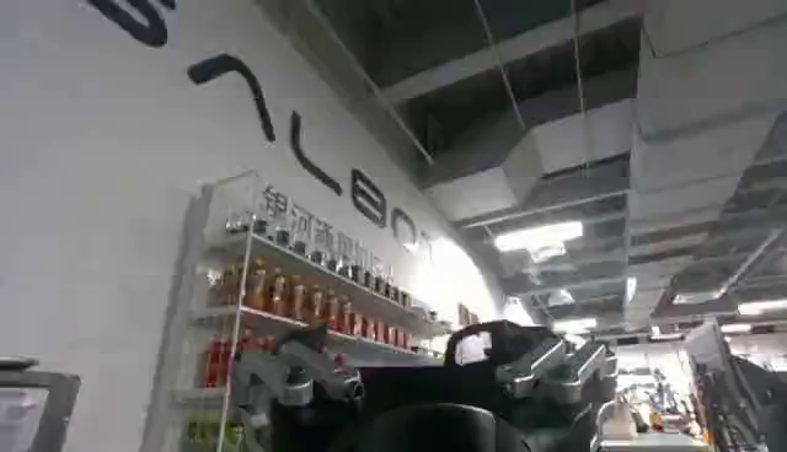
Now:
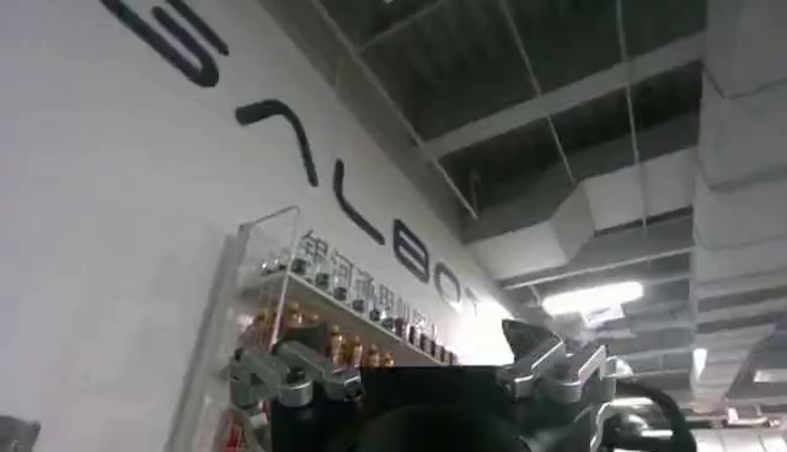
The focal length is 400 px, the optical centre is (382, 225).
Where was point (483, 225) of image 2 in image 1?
[439, 169]
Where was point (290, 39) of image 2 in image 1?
out of view
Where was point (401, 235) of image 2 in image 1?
[359, 184]
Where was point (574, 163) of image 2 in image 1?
[525, 111]
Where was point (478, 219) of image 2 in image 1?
[434, 164]
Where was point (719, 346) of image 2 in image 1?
[647, 275]
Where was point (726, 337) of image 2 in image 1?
[652, 267]
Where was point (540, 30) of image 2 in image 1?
out of view
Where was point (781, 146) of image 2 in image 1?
[708, 92]
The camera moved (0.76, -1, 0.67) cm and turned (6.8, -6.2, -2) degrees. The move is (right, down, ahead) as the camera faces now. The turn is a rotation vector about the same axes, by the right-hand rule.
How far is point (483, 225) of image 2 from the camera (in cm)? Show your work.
Same point in image 1: (439, 169)
Lens distortion: small
Without the rotation = (439, 169) rotated by (-6.8, 6.2, 2) degrees = (484, 219)
Parallax in y = 219 − 225 = -6 px, too small to triangulate
Depth ≈ 253.6 cm
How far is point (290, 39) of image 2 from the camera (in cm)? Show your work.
Same point in image 1: out of view, so can't triangulate
Depth ≈ 171.1 cm
